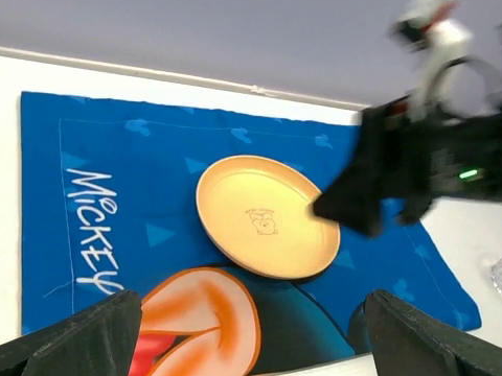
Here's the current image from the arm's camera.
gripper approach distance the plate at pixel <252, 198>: 322 millimetres
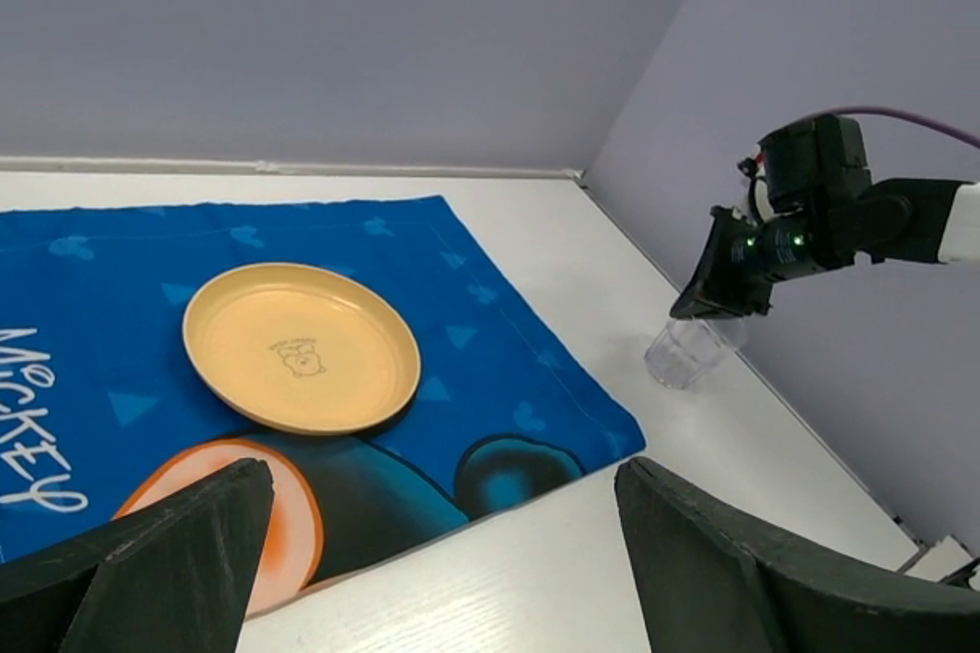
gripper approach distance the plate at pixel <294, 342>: 306 millimetres
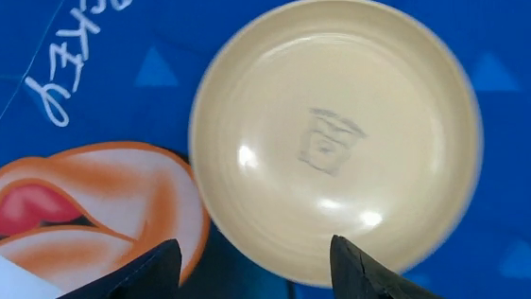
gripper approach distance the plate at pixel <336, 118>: 142 millimetres
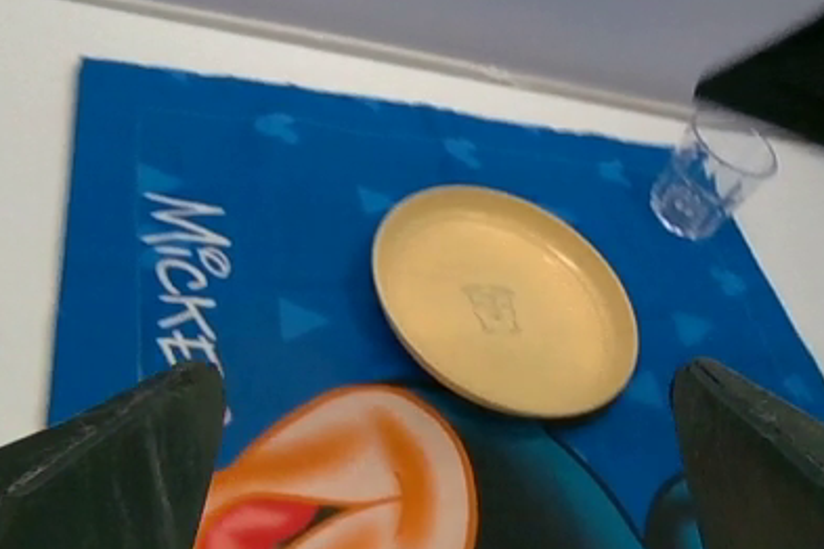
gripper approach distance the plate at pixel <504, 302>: 279 millimetres
